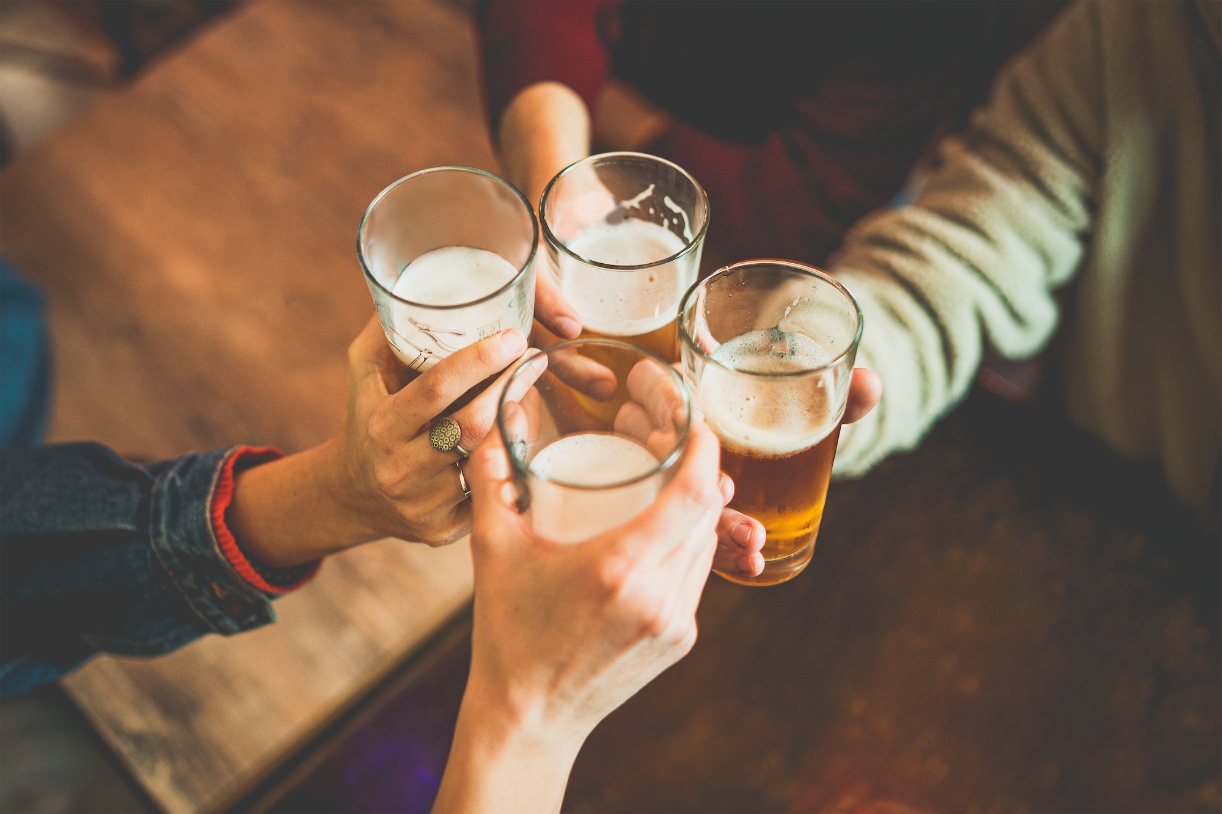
What's the depth to the glass rim located at column 601, row 485 in inches? Number only.
15.2
Tell me the distance from the camera to point column 606, row 576. Measure in inches. Number only.
15.4
Which one is deeper in the image, the beer glass located at column 772, row 392 or point column 1081, row 529?
point column 1081, row 529
Give me the depth of point column 556, row 290. Measure in inches. Number only.
21.2
Range to point column 423, row 396 in inches? Number only.
18.3
What's the length of the vector from point column 556, row 290 to the glass rim located at column 601, row 485 in inches? Number only.
7.1
